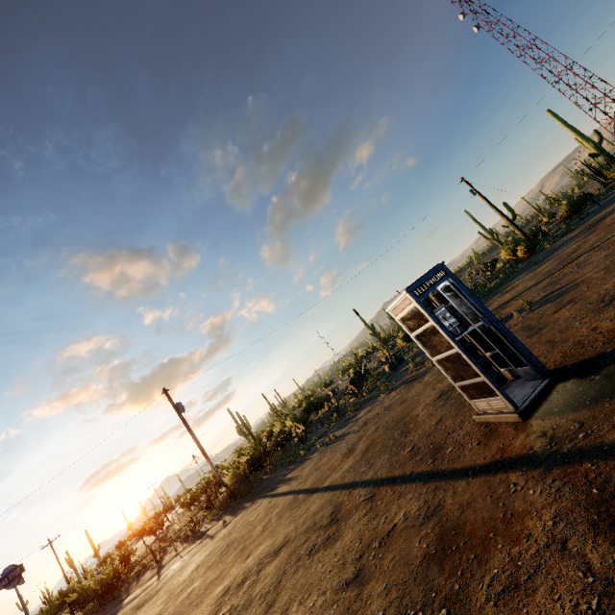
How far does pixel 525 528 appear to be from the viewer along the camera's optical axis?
3080 millimetres

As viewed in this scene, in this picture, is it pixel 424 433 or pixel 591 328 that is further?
pixel 424 433

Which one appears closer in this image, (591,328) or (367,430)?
(591,328)

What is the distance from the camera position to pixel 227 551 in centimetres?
982

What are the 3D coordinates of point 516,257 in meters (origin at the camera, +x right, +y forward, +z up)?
(18.23, 26.83, 4.40)

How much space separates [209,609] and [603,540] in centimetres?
763

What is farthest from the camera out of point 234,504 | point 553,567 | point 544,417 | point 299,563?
point 234,504

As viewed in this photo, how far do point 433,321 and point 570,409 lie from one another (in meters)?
2.13

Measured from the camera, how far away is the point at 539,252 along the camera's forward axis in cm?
2317

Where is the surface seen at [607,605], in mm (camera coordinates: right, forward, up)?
(2052, 2102, -2039)

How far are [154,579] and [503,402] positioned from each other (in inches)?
674

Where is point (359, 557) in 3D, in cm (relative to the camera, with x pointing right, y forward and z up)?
(79, 463, -377)

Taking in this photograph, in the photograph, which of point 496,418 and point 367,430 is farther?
point 367,430

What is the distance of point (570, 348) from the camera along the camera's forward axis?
5773 mm

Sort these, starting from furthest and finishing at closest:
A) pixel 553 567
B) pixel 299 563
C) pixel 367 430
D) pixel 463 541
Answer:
pixel 367 430 > pixel 299 563 > pixel 463 541 > pixel 553 567

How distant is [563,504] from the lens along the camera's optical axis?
9.84 feet

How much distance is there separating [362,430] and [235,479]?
11014 millimetres

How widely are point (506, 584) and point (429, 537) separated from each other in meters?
1.34

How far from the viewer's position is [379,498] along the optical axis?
19.3ft

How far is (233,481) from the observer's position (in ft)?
61.4

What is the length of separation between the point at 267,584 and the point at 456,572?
4340mm

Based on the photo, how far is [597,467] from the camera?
3107 millimetres

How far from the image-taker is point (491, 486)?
13.1 feet
